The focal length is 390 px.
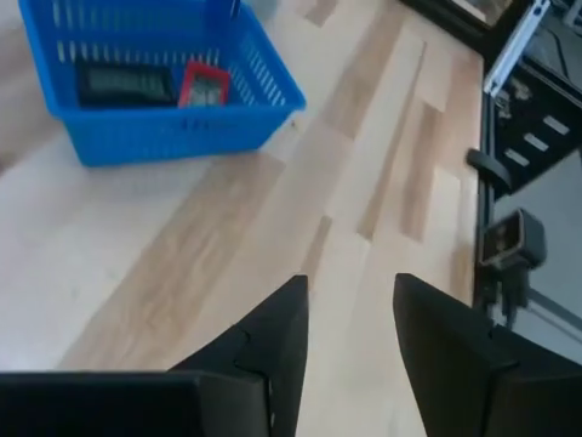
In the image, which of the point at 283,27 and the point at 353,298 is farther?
the point at 283,27

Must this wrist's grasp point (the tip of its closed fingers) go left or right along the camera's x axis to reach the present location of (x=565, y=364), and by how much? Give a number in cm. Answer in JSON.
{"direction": "right", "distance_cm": 2.3}

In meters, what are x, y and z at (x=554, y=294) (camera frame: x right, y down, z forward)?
(1.254, 0.360, 1.759)

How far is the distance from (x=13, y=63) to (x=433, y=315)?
0.317 meters

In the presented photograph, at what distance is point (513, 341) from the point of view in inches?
2.51

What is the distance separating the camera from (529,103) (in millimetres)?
632

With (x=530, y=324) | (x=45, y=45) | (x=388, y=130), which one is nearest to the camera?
(x=45, y=45)

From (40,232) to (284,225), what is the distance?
0.478 ft

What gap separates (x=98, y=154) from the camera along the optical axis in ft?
0.785

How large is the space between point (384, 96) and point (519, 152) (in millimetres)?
406

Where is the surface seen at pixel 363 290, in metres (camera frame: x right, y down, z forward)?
(0.052, 0.052, 0.279)

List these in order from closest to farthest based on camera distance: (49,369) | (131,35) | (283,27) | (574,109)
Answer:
(49,369) → (131,35) → (283,27) → (574,109)

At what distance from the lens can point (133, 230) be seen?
0.797ft

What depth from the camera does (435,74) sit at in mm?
510

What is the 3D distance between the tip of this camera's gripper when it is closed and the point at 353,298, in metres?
0.170

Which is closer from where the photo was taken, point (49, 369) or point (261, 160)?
point (49, 369)

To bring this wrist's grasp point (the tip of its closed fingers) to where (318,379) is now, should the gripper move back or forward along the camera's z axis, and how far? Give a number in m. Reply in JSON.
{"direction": "forward", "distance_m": 0.124}

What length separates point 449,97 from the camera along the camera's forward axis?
49.0cm

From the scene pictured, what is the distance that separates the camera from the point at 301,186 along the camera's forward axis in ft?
1.024

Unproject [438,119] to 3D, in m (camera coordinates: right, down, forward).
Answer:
(0.173, -0.116, 0.449)

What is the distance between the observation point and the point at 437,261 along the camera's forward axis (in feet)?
1.057

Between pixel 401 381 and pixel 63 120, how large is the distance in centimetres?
24.5

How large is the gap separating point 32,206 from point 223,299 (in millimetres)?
118

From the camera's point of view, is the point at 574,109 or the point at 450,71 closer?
the point at 450,71

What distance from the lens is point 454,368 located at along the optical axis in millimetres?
68

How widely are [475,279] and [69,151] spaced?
1.049ft

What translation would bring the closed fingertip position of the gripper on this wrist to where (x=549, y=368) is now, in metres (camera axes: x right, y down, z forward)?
(0.020, 0.002, -0.053)
